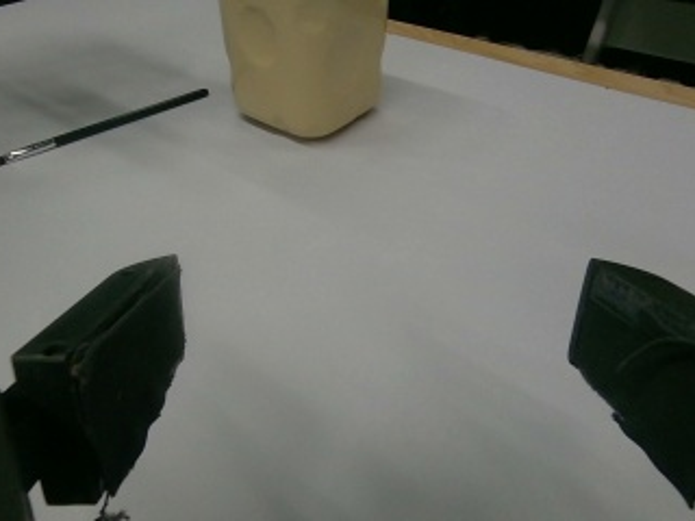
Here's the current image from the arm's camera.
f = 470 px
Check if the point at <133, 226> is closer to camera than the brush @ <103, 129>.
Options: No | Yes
Yes
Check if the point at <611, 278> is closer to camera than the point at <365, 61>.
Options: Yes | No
Yes
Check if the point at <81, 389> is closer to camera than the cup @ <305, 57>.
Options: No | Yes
Yes
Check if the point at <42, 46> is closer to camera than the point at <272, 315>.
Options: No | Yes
No
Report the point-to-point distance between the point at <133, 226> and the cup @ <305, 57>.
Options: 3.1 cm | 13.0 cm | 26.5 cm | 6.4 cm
13.0 cm
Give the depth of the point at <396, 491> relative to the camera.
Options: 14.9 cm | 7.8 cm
14.9 cm
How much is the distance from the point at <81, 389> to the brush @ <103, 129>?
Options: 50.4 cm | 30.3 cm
30.3 cm
